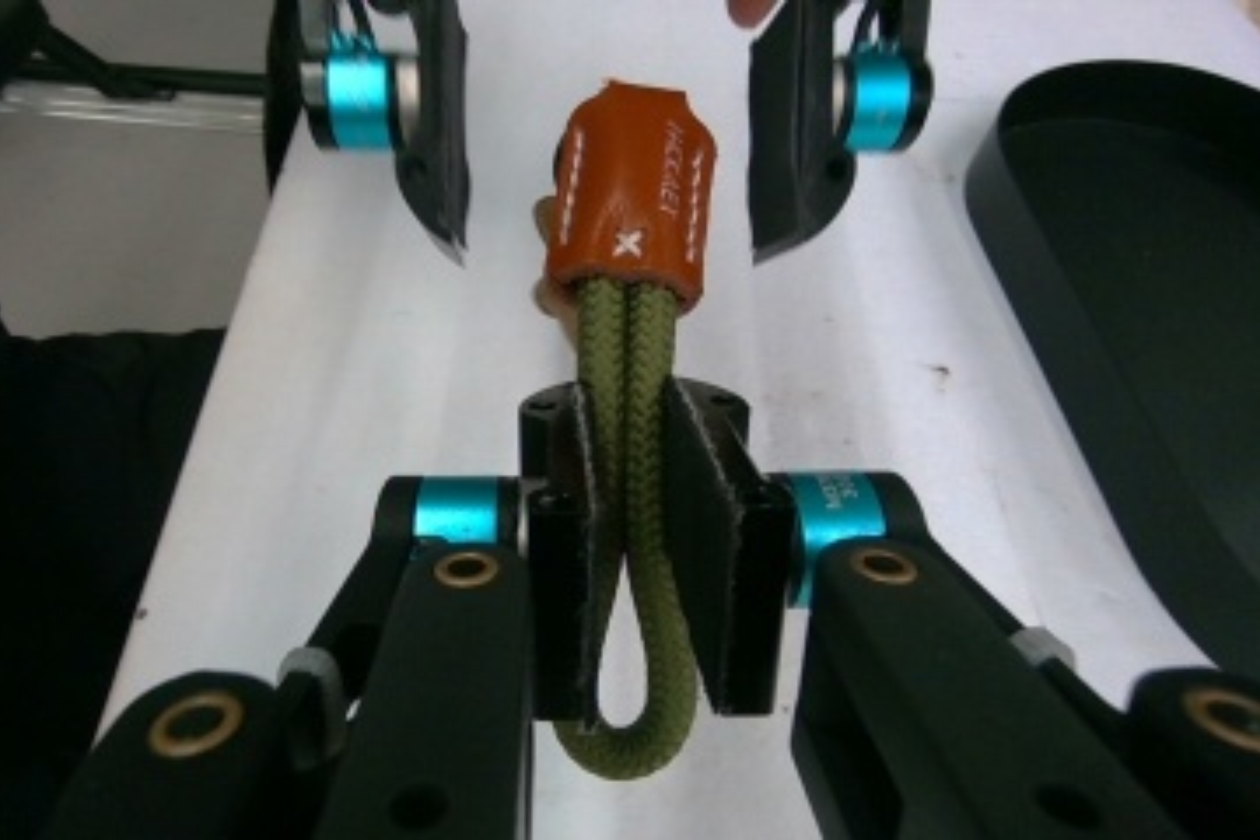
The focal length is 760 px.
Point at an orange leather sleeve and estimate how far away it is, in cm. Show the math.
Position in the image: (635, 169)
Edge pixels: (559, 185), (708, 202)
Apparent size = √((708 - 559)² + (202 - 185)²) = 150 px
Real size ≈ 1.9 cm
Depth = focal length × real size / apparent size = 760 × 1.9 / 150 = 9.6 cm
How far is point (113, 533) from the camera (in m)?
0.388
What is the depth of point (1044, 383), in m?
0.274
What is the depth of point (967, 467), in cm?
25.3
